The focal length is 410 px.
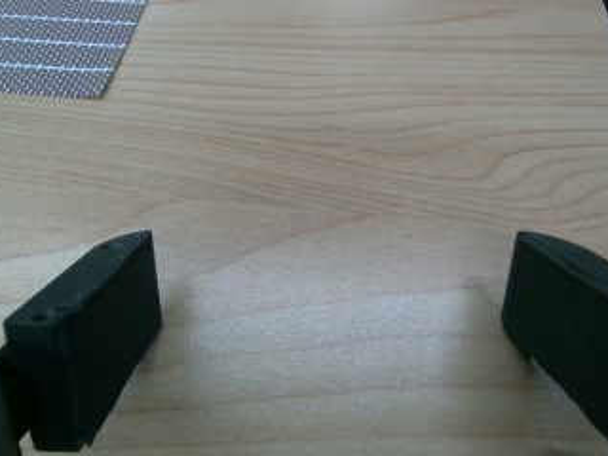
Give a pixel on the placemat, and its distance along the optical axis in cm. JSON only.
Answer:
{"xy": [12, 46], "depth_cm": 14.3}

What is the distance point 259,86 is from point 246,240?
0.186 ft

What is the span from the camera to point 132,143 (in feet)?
0.407

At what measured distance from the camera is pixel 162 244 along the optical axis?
0.356ft

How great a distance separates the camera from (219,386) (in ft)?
0.303

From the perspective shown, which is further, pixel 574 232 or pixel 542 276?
pixel 574 232

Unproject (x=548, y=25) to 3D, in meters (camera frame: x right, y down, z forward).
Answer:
(0.090, -0.075, 0.153)

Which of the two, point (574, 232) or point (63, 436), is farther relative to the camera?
point (574, 232)

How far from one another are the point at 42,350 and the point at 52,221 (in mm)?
66

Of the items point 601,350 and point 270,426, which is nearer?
point 601,350

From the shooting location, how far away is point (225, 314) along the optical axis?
0.328 feet

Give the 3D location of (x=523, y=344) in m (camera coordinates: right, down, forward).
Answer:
(0.048, 0.025, 0.090)

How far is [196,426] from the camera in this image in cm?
8.8

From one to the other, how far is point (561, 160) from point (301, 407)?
4.07 inches

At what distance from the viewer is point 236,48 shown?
0.475 ft

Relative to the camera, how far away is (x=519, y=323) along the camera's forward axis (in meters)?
0.089

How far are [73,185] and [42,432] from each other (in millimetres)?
76

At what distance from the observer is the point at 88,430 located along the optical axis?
6.3 centimetres
